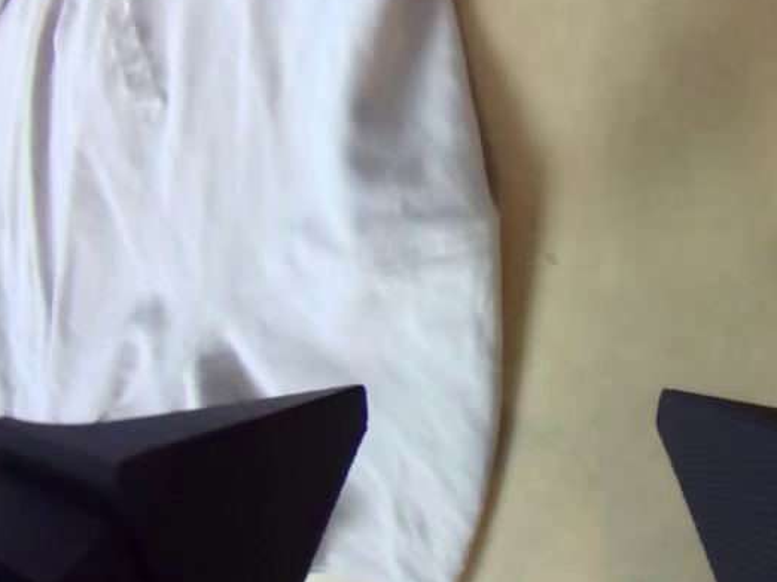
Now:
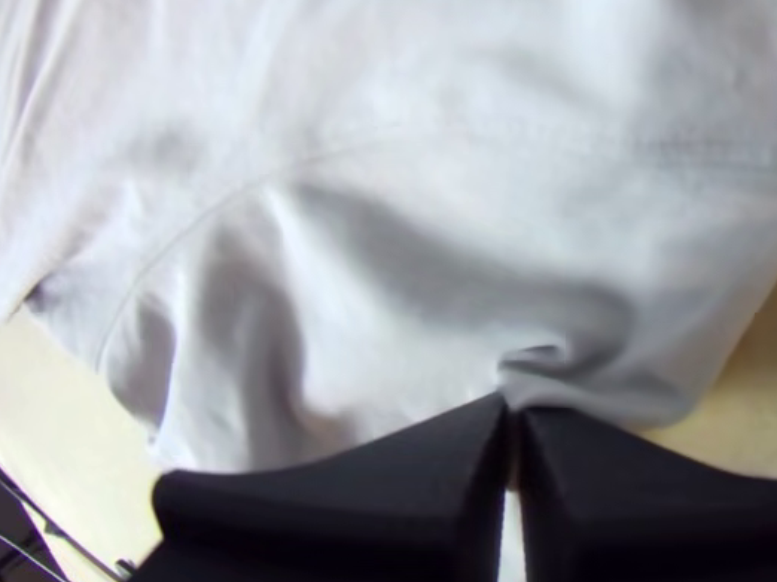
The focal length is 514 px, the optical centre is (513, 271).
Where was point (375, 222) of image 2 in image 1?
[280, 337]
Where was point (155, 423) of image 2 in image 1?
hidden
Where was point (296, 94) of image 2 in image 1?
[216, 271]
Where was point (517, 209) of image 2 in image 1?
[345, 310]
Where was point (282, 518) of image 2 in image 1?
on the gripper
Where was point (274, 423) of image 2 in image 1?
hidden
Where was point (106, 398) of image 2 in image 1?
hidden
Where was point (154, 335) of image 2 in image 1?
hidden
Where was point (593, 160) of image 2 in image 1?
[370, 272]
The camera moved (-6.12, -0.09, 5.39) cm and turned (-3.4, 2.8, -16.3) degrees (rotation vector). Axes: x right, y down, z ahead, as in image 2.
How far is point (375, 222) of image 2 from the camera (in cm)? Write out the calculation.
Same point in image 1: (280, 337)
Lens distortion: too large to triangulate
Depth by eye ≈ 10.6 cm
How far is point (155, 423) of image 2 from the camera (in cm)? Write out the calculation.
Same point in image 1: hidden, so can't triangulate
Depth by eye ≈ 13.8 cm
